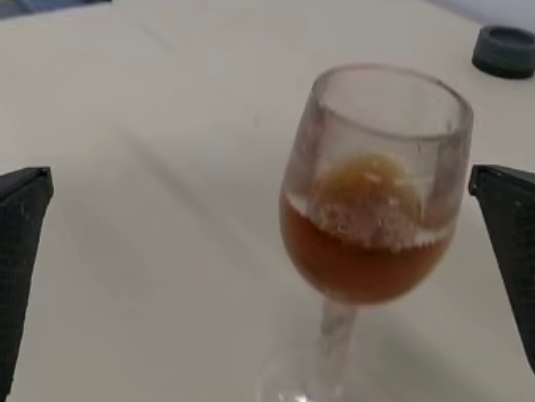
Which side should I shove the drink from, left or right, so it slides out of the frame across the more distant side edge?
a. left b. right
b
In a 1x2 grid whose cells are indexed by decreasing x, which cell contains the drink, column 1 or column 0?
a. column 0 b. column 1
a
